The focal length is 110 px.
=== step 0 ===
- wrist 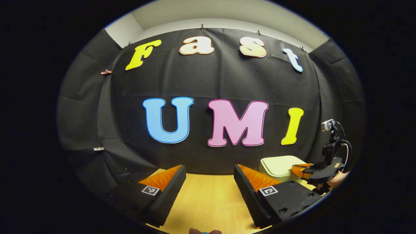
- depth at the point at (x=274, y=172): 287 mm.
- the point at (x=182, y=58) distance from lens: 546 mm.
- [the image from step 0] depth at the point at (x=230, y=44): 531 mm.
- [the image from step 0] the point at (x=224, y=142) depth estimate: 586 mm.
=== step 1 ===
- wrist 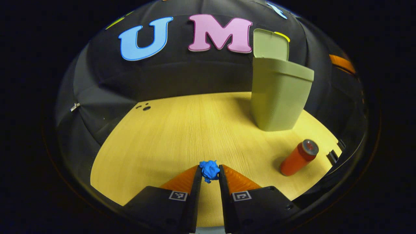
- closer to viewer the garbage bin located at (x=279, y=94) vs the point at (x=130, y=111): The garbage bin located at (x=279, y=94).
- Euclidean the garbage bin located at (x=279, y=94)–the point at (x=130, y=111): 765 mm.
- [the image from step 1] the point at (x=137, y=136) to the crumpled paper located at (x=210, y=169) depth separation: 224 mm.
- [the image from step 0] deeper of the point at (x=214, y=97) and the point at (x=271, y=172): The point at (x=214, y=97).
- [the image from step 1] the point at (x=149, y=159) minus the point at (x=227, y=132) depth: -95 mm.
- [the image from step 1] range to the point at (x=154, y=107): 538 mm.
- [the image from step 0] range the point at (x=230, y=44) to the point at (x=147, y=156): 1119 mm.
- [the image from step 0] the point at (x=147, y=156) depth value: 656 mm.
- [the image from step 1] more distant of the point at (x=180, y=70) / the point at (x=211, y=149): The point at (x=180, y=70).
